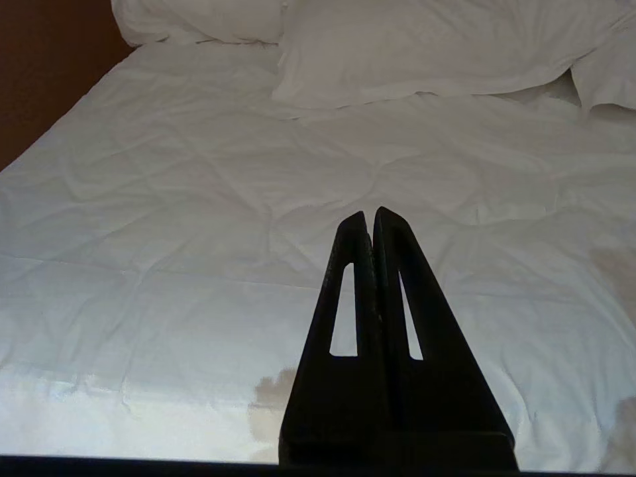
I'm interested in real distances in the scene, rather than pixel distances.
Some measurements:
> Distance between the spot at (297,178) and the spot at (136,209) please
25.4 cm
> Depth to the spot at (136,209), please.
67.1 cm
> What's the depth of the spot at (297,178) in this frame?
72.1 cm
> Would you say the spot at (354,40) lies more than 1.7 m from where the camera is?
Nope
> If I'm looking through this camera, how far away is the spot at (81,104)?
92.6 cm
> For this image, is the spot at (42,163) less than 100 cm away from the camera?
Yep
